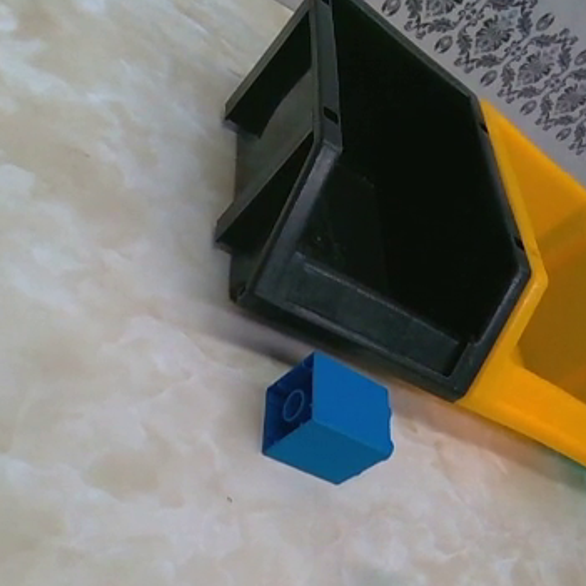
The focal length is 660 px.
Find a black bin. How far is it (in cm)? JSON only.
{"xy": [369, 236], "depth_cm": 37.6}
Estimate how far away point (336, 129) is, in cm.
24.1
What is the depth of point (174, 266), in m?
0.271
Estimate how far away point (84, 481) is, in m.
0.202
